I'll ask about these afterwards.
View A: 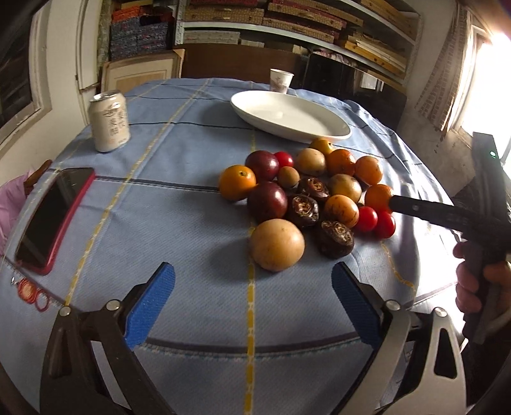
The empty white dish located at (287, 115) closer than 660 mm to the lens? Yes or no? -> Yes.
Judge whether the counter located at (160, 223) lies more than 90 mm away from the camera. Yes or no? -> Yes.
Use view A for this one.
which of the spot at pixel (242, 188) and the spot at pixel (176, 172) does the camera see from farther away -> The spot at pixel (176, 172).
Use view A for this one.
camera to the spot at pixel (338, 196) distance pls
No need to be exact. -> Around 197 mm.
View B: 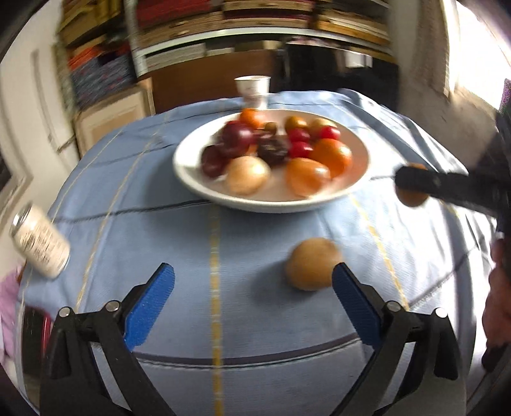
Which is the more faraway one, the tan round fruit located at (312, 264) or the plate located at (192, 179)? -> The plate.
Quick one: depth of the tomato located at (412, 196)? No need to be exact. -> Around 113 mm.
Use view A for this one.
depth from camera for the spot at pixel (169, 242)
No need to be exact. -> Around 163 mm.
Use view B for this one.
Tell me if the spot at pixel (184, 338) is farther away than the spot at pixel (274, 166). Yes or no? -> No.
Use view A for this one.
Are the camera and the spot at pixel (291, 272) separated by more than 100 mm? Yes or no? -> Yes.
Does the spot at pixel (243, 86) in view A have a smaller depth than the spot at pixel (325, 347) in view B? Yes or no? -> No.
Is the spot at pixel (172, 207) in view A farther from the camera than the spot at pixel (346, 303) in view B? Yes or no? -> Yes.
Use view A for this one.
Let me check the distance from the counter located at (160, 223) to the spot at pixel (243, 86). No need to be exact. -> Around 591 mm.
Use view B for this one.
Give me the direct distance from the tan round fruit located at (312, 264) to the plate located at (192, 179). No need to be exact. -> Around 147 mm.
